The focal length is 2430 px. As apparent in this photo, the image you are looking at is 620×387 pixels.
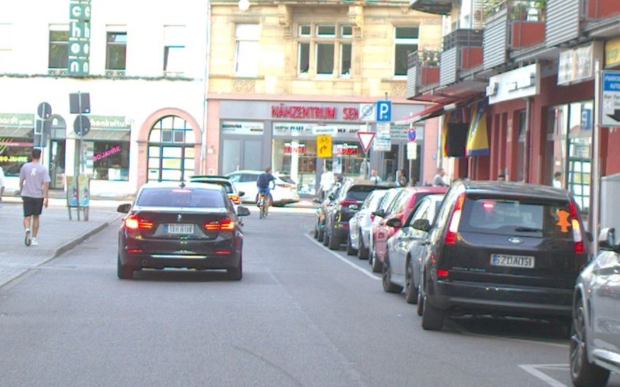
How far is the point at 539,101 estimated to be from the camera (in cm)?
5983

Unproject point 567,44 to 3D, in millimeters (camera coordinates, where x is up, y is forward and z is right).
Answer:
(2719, 44565, 4710)

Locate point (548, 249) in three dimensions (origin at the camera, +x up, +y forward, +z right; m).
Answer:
(-0.56, 24.62, 2.41)

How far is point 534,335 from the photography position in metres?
25.8

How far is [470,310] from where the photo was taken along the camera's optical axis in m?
25.0

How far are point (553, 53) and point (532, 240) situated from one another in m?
23.8

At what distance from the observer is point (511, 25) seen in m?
61.1

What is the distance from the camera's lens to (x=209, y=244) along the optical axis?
33.8m

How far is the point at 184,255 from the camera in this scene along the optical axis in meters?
33.9

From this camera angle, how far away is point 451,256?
83.5 feet

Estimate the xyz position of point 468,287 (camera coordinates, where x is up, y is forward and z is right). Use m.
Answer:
(-0.95, 24.66, 1.60)

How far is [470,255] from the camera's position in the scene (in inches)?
979

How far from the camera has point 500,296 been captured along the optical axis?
24587 mm
